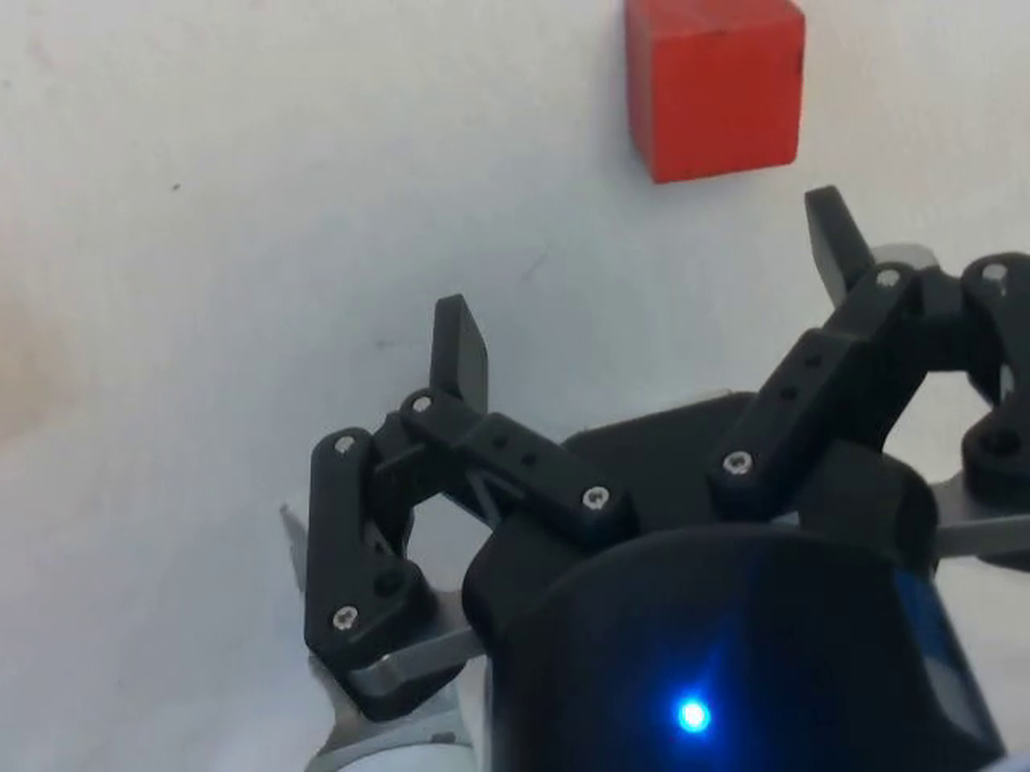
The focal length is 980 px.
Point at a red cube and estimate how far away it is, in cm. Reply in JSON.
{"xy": [716, 65], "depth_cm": 31.1}
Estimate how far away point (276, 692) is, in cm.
54.1
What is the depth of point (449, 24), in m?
0.345
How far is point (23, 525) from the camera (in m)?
0.456
